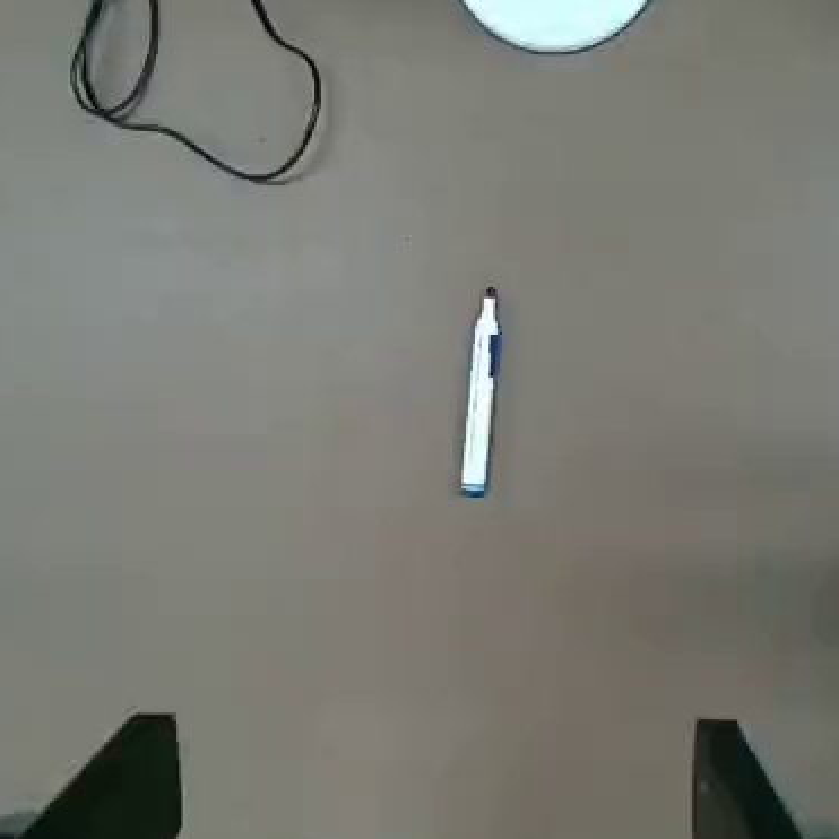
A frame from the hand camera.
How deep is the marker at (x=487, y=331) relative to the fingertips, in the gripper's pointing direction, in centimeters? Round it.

Roughly 43 cm

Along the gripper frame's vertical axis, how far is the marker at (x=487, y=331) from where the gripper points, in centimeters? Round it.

Up by 7 cm

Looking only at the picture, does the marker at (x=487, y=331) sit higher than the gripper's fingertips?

Yes

